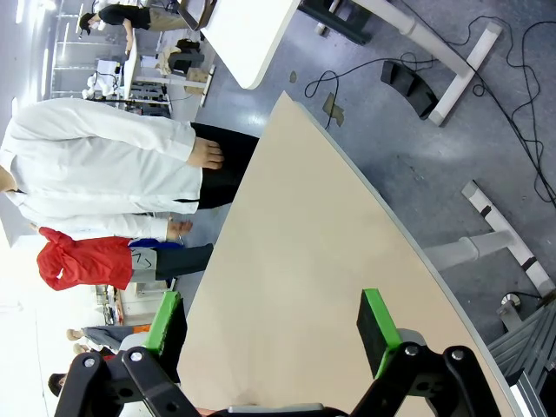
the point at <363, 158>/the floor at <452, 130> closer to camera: The floor at <452, 130>
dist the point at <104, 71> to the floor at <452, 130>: 4.80 metres
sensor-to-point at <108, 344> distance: 3.54 metres
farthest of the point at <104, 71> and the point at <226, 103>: The point at <104, 71>
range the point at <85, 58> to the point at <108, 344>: 4.53 metres
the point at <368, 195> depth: 0.36 metres
